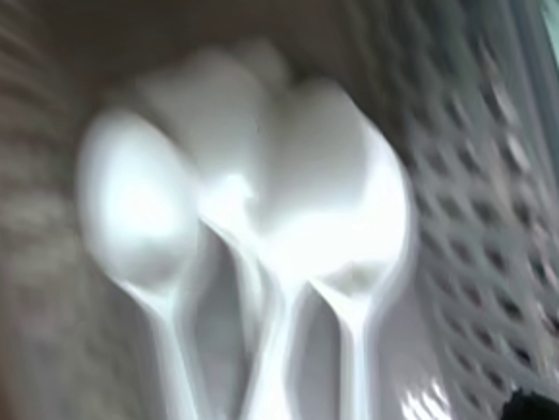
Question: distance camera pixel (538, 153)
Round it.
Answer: 15 centimeters

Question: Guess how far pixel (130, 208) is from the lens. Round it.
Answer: 21 centimeters

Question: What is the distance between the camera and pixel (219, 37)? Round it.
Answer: 22 centimeters

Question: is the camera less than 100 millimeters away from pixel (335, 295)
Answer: No

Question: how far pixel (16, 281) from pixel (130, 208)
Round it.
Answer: 5 centimeters

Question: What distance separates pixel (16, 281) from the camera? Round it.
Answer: 21 centimeters

